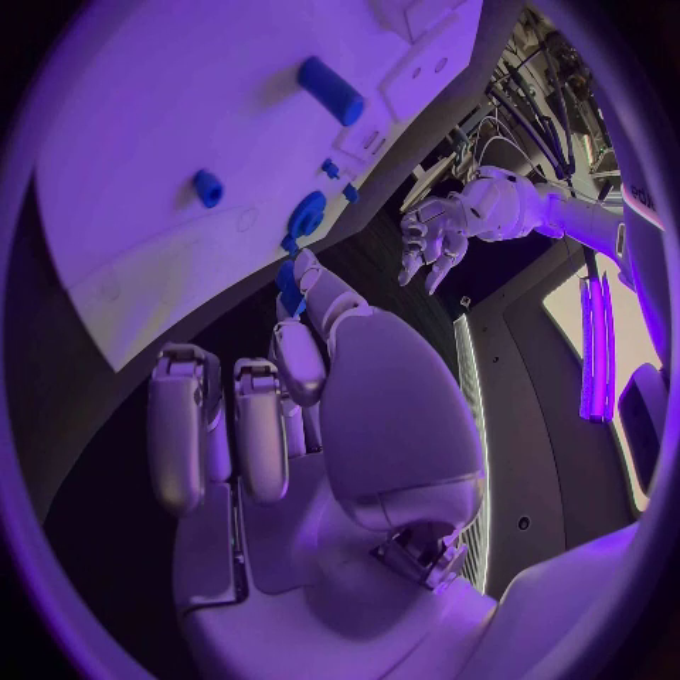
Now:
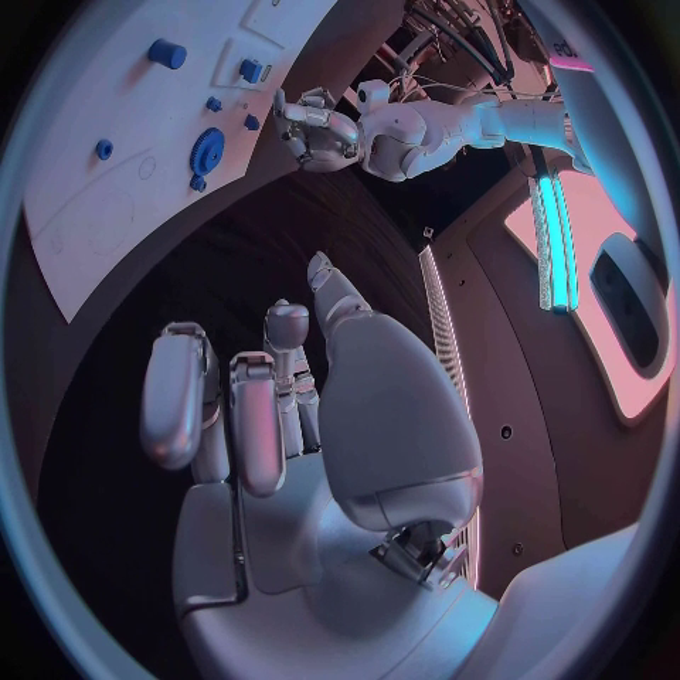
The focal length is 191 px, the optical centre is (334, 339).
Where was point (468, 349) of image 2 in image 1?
[495, 428]
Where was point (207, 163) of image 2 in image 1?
[307, 228]
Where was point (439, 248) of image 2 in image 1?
[475, 320]
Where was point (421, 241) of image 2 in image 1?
[457, 309]
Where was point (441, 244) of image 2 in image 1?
[477, 315]
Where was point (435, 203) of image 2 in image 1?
[475, 273]
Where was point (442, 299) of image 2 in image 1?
[474, 373]
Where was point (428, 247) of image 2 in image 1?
[464, 316]
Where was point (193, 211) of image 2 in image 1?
[272, 266]
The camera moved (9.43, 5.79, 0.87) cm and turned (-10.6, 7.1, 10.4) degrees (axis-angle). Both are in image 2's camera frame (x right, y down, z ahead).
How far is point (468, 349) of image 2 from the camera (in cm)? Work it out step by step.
Match in image 1: (495, 428)
Lens distortion: too large to triangulate
Depth by eye ≈ 142.2 cm
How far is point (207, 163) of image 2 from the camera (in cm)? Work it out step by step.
Match in image 1: (307, 228)
Lens distortion: too large to triangulate
Depth by eye ≈ 18.9 cm
